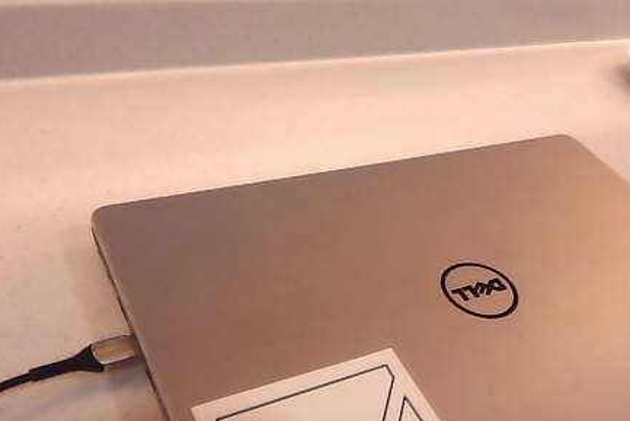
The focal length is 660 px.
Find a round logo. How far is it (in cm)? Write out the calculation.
Location: (482, 292)
Opposite edges: (441, 277), (517, 302)
Size in the image = sqrt((517 - 441)^2 + (302 - 277)^2) = 80 px
Actual size ≈ 4.0 cm
Distance from the camera = focal length * actual size / size in the image = 660 * 4.0 / 80 = 33.0 cm
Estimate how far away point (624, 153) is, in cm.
50.7
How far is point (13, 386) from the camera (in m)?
0.263
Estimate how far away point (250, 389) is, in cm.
26.4
